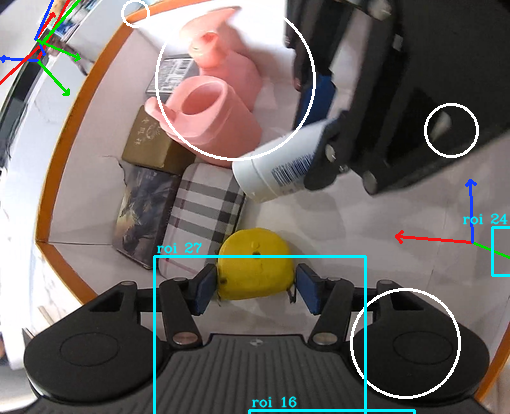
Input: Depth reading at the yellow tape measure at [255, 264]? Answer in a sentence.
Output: The camera sees the yellow tape measure at [255, 264] at a depth of 14 cm.
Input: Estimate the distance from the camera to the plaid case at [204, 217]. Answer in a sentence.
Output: The plaid case at [204, 217] appears at a camera distance of 18 cm.
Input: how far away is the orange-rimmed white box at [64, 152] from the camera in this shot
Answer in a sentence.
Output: Along the camera's viewing axis, the orange-rimmed white box at [64, 152] is 15 cm out.
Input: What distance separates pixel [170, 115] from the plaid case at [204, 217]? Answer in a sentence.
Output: Measured in 3D, the distance from pixel [170, 115] to the plaid case at [204, 217] is 8 cm.
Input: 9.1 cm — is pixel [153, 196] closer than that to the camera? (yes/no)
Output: No.
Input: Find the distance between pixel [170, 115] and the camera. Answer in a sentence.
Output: The distance between the lens and pixel [170, 115] is 14 cm.
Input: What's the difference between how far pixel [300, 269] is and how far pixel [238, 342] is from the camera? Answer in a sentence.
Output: Depth-wise, pixel [300, 269] exceeds pixel [238, 342] by 7 cm.
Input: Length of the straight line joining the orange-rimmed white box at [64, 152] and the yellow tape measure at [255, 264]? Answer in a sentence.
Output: Measured in 3D, the distance from the orange-rimmed white box at [64, 152] to the yellow tape measure at [255, 264] is 19 cm.
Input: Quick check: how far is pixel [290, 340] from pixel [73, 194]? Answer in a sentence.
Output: As the crow flies, pixel [290, 340] to pixel [73, 194] is 22 cm.
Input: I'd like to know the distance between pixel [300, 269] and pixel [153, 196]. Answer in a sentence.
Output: Between pixel [300, 269] and pixel [153, 196], the distance is 14 cm.
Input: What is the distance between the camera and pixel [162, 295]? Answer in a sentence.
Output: The distance from the camera to pixel [162, 295] is 8 cm.
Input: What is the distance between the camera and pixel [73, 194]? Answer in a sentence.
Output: Measured from the camera, pixel [73, 194] is 17 cm away.
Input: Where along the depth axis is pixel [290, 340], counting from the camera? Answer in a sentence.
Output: From the lens, pixel [290, 340] is about 6 cm away.
